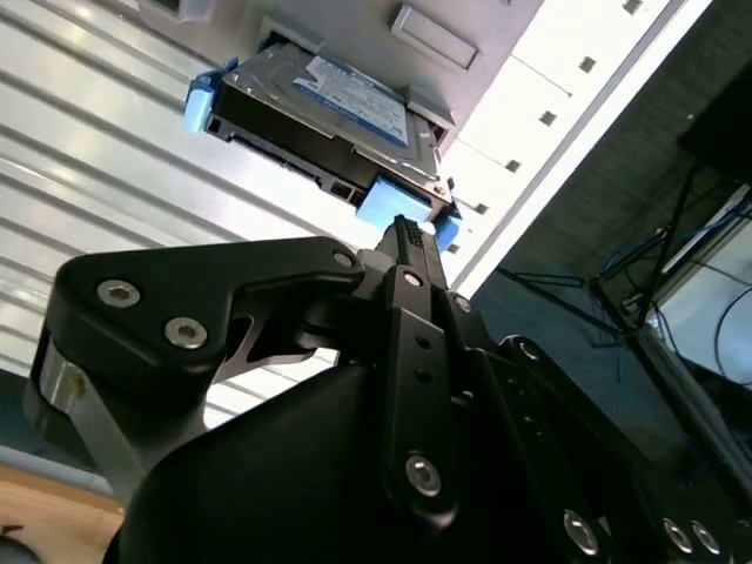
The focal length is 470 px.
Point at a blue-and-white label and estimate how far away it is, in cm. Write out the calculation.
Location: (341, 88)
Edges: (306, 70), (406, 125)
Size in the image = √((406 − 306)² + (125 − 70)²) = 114 px
Physical size ≈ 5.7 cm
Depth = focal length × physical size / size in the image = 470 × 5.7 / 114 = 23.5 cm
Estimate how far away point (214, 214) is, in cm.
36.8
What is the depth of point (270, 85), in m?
0.186
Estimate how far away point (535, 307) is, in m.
1.400
